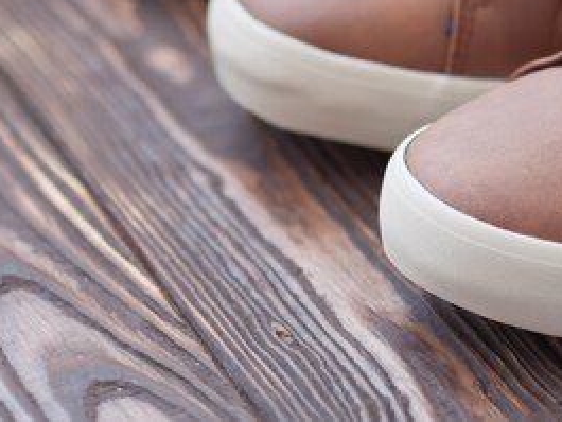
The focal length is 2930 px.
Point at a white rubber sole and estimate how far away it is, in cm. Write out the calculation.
Location: (323, 83)
Opposite edges: (208, 41), (442, 115)
Size in pixels = √((442 − 208)² + (115 − 41)²) = 245 px
True size ≈ 7.1 cm
Depth = focal length × true size / size in pixels = 2930 × 7.1 / 245 = 84.9 cm
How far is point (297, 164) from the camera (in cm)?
86.3
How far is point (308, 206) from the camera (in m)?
0.846
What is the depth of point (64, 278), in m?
0.818
